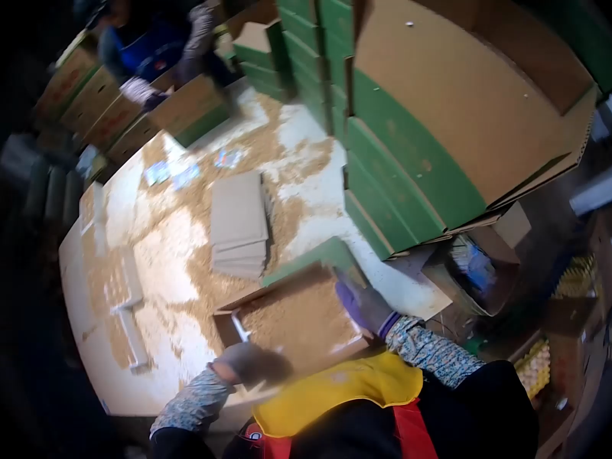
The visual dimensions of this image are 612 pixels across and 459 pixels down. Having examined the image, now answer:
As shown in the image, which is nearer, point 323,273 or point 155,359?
point 323,273

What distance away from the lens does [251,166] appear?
2.587 ft

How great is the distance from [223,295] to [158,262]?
1.059 ft

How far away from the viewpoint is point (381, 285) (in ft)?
2.123

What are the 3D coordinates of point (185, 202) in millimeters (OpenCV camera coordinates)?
(-457, -98, 804)

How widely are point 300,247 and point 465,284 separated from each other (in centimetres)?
52.9

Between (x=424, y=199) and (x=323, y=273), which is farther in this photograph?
(x=323, y=273)

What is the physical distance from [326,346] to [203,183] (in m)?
0.686

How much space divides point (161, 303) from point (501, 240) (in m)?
1.146

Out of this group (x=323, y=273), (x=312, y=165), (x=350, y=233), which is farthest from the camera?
(x=312, y=165)

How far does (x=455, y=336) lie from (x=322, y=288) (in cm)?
125.7

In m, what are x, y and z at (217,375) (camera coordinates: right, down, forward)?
(-0.148, 0.243, 0.316)

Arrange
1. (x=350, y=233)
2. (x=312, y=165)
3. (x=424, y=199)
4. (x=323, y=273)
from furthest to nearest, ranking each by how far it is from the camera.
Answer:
(x=312, y=165) → (x=350, y=233) → (x=323, y=273) → (x=424, y=199)

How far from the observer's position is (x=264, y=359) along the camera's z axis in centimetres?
46.9

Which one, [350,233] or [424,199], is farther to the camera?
[350,233]

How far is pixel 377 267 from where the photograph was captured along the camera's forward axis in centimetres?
65.2

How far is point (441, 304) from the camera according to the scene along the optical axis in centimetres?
60.5

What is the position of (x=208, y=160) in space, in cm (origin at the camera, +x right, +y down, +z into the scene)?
(-37.5, -26.0, 82.0)

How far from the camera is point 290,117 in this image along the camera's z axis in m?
0.811

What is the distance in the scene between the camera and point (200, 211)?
2.556 feet

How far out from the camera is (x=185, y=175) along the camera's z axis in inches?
32.64

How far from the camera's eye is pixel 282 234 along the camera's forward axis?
72.0 cm

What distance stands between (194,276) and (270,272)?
0.942ft
